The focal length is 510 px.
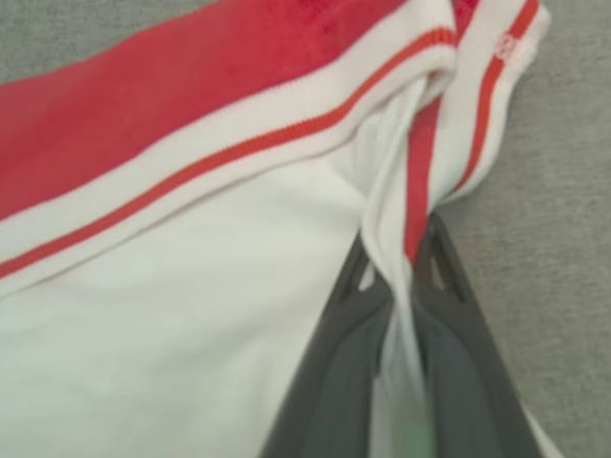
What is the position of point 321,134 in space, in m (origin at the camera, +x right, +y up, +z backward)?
(0.004, 0.024, -0.128)

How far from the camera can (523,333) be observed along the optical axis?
111 mm

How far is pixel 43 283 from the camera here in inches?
5.80

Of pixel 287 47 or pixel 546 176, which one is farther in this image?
pixel 287 47

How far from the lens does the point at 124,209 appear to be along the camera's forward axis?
14.5 centimetres

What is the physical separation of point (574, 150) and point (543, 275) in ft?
0.11

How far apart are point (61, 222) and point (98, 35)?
5.9cm

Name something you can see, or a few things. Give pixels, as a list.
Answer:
- garment (109, 347)

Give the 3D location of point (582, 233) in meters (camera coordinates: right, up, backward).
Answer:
(0.066, -0.001, -0.112)

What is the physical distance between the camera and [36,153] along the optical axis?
0.512 feet

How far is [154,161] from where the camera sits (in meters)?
0.14

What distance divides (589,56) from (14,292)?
16.6 centimetres

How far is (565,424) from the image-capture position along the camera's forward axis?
0.10 meters

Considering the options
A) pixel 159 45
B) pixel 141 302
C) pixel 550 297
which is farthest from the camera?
pixel 159 45

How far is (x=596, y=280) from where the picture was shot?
109 millimetres

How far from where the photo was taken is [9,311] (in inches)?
5.82

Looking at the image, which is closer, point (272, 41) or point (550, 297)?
point (550, 297)

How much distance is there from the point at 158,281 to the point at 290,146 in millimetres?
47
